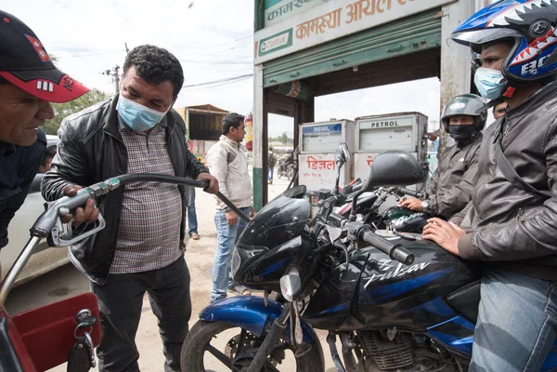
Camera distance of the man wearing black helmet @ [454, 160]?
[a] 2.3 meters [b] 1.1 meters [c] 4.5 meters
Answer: a
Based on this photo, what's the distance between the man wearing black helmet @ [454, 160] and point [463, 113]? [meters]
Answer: 0.3 meters
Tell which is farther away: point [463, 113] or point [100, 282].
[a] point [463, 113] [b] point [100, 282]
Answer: a
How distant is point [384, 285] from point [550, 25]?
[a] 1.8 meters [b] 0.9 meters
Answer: b
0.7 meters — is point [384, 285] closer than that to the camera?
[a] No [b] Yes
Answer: a
